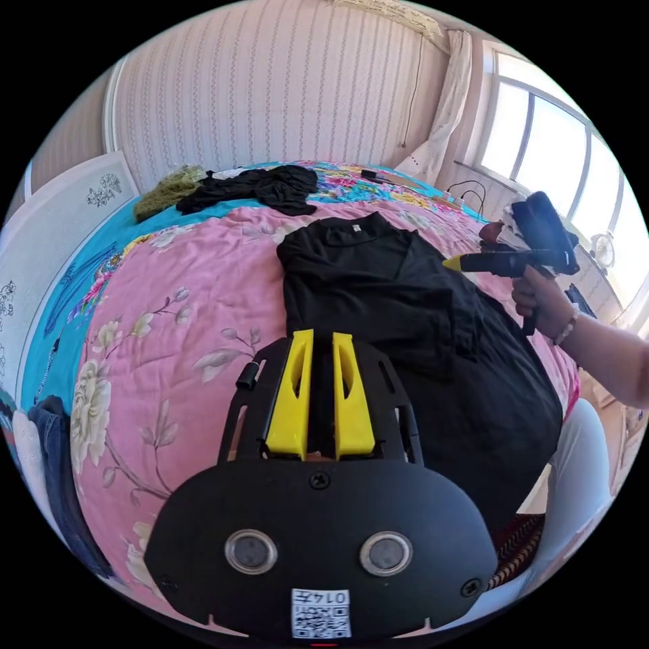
The range from the camera to the spot at [259, 276] is 28.1 centimetres.
The camera sees the spot at [215, 403] at a depth of 16.1 centimetres.
Relative to the camera, the spot at [190, 200] sits at a depth of 47.1 centimetres.
The z-distance from the camera to the spot at [450, 434] is 16.6 centimetres.
